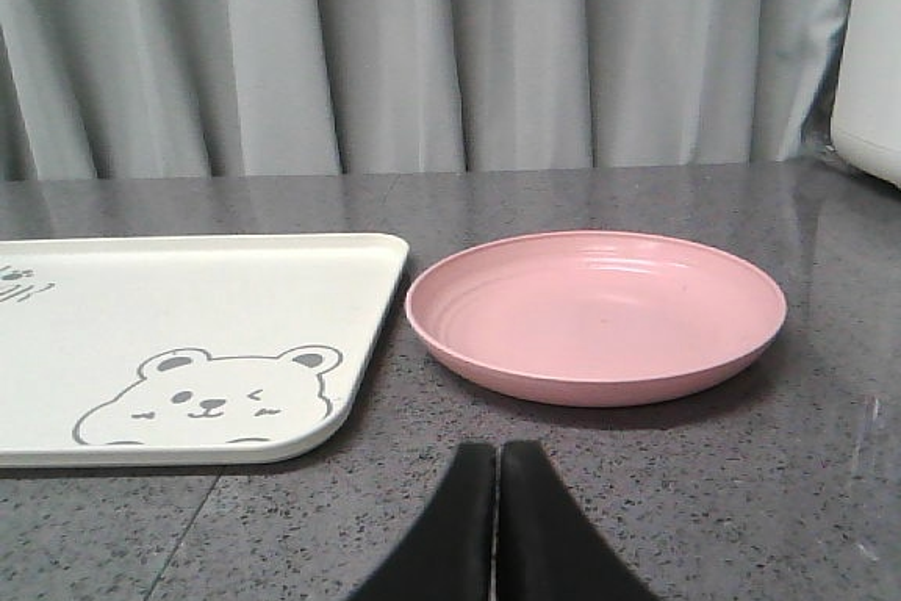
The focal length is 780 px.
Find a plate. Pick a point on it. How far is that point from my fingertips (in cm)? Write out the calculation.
Where the fingertips would meet: at (500, 501), depth ≈ 12.0 cm
Plate: at (568, 318), depth ≈ 44.0 cm
Ahead = object depth − fingertip depth = 44.0 − 12.0 = 32.0 cm
Right of the fingertips ≈ 3.9 cm
Down from the fingertips ≈ -2.4 cm
Total distance = √(ahead² + right² + down²) = √(32.0² + 3.9² + (-2.4)²) = 32.3 cm
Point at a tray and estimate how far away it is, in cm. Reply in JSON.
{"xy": [154, 349], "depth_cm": 42.4}
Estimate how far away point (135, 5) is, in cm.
72.5
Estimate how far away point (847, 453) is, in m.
0.325
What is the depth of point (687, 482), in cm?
31.0
